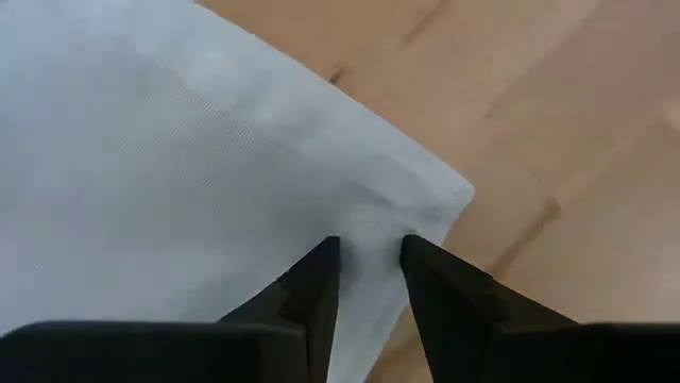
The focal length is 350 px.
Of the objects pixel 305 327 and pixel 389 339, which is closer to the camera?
pixel 305 327

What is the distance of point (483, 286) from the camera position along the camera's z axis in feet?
0.234

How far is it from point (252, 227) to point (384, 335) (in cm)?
5.0

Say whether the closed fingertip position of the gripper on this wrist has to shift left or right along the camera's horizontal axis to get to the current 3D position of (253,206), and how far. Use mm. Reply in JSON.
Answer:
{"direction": "left", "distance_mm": 34}

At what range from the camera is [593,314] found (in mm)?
106

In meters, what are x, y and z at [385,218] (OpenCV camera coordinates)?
(0.012, 0.007, 0.097)

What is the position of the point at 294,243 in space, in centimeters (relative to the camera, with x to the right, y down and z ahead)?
(-1.3, 1.3, 9.6)

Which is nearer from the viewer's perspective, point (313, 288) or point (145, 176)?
point (313, 288)

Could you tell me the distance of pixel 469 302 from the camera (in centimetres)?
6.5

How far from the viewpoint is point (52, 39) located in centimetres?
8.7

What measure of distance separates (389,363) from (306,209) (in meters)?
0.053

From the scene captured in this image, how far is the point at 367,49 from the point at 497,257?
71 millimetres

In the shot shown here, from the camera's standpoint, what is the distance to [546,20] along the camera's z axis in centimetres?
9.5

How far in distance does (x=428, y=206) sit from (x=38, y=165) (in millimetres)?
105

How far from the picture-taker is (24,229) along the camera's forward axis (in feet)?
0.288

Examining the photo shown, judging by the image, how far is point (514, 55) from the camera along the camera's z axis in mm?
95

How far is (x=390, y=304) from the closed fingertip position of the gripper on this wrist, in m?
0.016

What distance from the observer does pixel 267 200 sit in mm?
94

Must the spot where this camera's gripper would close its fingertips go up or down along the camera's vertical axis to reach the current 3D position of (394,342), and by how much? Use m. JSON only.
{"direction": "down", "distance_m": 0.025}

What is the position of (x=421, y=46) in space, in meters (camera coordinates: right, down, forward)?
(0.021, -0.040, 0.093)

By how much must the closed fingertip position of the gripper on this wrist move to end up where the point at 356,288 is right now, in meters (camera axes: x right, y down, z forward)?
(-0.006, 0.008, -0.009)

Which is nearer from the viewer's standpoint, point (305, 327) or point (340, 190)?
point (305, 327)

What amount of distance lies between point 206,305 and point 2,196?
0.192ft

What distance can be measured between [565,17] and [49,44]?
0.453ft

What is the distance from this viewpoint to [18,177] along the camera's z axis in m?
0.089
